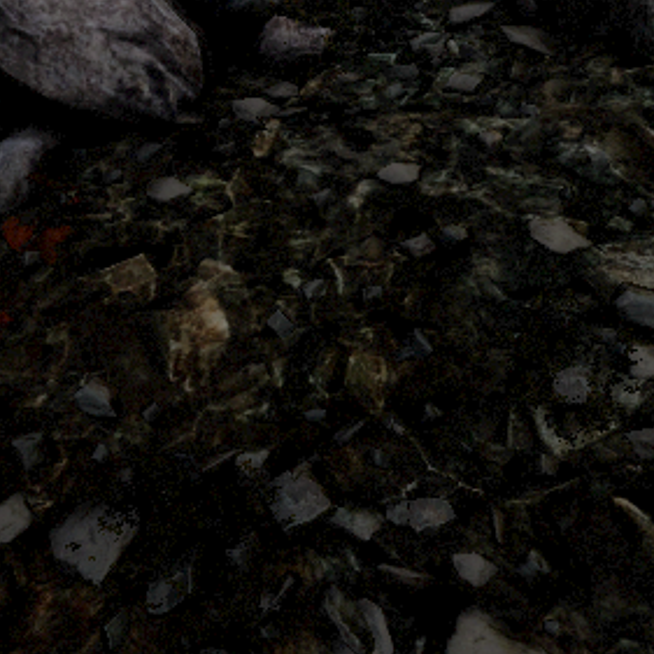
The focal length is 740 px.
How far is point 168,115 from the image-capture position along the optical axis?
254 centimetres

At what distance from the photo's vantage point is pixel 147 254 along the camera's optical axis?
2131mm

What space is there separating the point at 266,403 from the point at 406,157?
3.33 ft

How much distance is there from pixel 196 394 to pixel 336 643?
646 millimetres

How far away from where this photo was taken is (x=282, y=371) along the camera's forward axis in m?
1.84

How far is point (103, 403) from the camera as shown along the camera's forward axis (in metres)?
1.74

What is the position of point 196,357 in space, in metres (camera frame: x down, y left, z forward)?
(0.07, 0.34, 1.87)

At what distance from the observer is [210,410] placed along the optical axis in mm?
1765

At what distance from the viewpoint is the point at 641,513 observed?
5.21 feet

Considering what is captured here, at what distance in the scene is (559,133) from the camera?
7.90ft

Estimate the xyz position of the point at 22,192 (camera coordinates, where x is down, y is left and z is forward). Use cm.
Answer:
(-45, 102, 232)

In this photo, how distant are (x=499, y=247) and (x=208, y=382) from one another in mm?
870

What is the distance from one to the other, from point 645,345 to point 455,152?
86 cm

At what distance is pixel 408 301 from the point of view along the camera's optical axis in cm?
198

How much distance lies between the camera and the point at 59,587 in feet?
4.87

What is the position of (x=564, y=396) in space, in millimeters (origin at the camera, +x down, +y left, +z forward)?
(139, -486, 1699)
